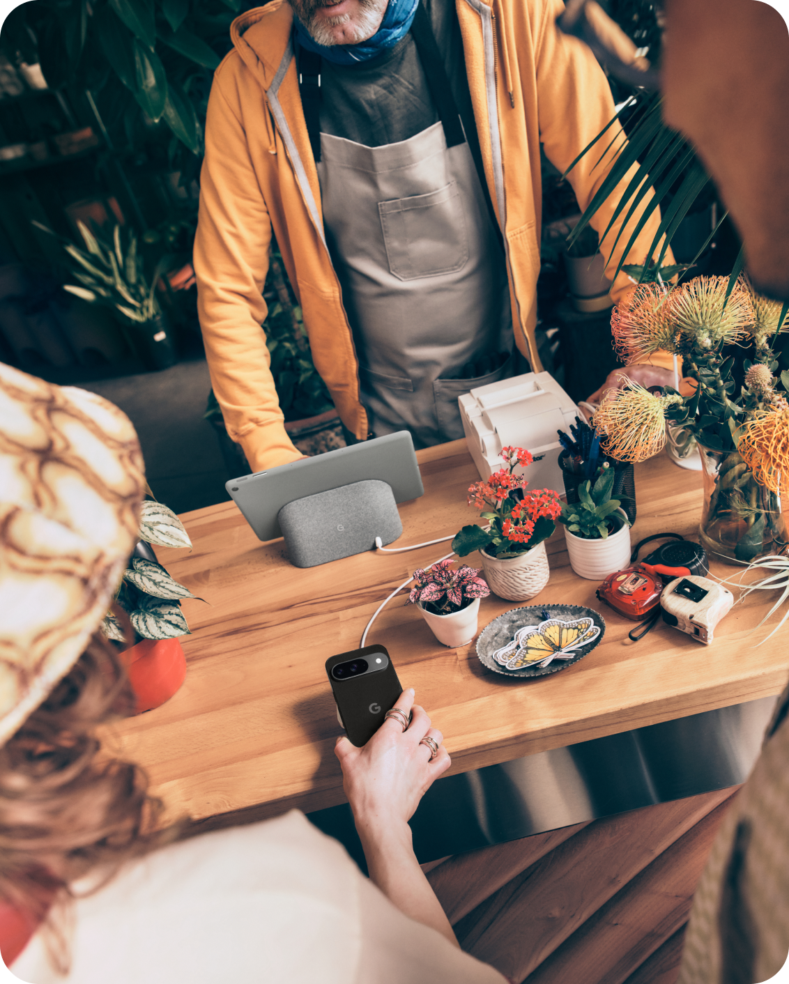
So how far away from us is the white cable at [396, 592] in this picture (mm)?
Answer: 1185
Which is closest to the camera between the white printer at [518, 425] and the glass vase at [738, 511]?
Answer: glass vase
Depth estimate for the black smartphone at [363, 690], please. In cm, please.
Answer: 100.3
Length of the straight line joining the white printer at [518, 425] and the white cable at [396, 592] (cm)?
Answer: 30.7
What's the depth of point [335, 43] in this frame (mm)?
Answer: 1372
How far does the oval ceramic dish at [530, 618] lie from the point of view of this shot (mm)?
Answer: 1072
